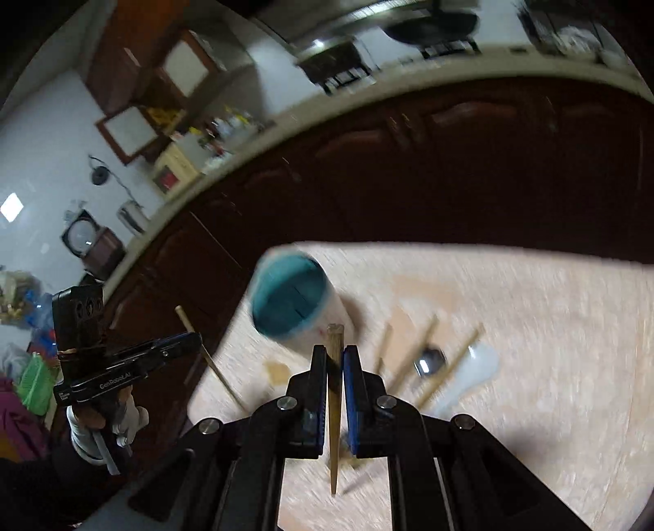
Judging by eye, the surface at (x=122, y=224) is 48.6 inches from the camera.
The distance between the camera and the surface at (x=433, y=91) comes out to 16.9 inches.
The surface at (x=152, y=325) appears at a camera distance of 41.2 inches.
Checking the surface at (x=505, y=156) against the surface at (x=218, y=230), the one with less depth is the surface at (x=505, y=156).
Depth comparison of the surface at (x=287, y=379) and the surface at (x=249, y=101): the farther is the surface at (x=249, y=101).
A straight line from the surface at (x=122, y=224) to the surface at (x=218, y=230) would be 32.1 inches long.
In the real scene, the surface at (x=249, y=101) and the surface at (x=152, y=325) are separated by 52.7 inches, point to point.
